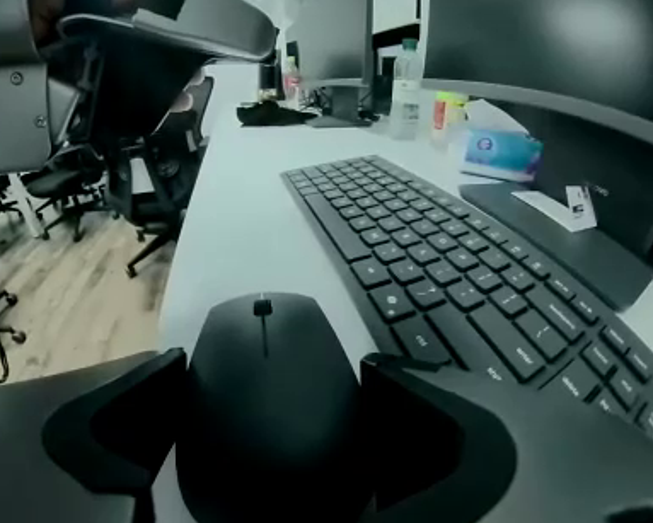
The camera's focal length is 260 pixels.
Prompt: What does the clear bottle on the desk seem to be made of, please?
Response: It seems to be plastic.

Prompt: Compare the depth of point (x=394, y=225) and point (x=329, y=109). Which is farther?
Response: point (x=329, y=109)

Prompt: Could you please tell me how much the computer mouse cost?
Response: I'm sorry, but I can't tell its price from the photo.

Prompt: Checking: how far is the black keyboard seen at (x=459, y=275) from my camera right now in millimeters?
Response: 144 millimetres

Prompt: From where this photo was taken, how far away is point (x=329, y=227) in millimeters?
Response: 188 millimetres

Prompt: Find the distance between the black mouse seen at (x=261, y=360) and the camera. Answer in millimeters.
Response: 100 millimetres

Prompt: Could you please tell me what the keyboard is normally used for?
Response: Typing on a computer.

